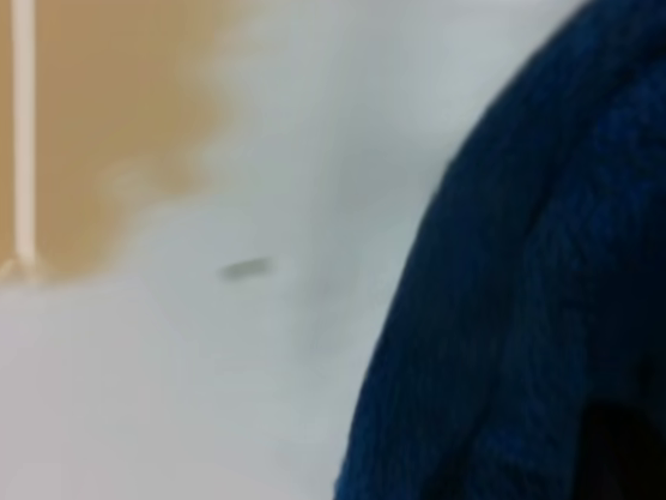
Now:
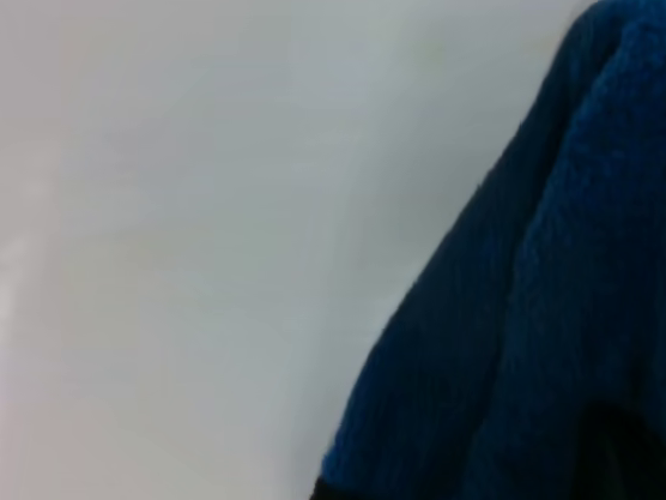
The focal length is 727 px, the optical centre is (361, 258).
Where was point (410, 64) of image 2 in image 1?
out of view
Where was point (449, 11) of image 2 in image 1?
out of view
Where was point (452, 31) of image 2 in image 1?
out of view
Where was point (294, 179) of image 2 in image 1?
out of view
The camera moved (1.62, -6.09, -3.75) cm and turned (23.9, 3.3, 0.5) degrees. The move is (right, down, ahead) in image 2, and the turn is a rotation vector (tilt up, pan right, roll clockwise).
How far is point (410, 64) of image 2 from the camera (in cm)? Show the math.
Match in image 1: out of view, so can't triangulate
Depth by eye ≈ 15.5 cm
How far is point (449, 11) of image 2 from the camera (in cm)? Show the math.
Match in image 1: out of view, so can't triangulate
Depth by eye ≈ 15.4 cm
